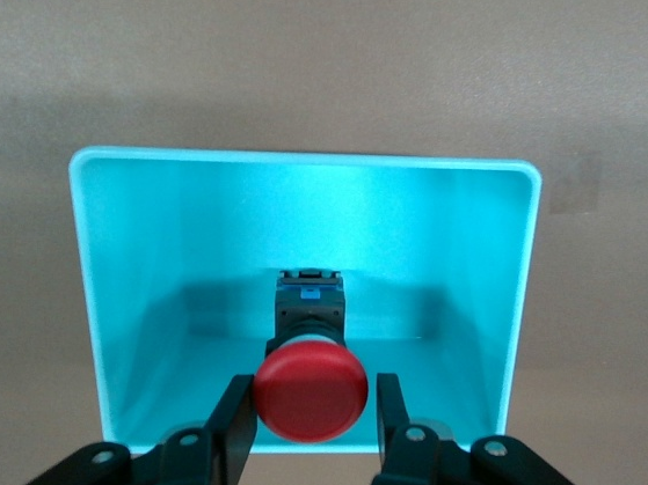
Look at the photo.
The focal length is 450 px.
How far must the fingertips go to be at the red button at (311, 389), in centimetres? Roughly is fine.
That's about 2 centimetres.
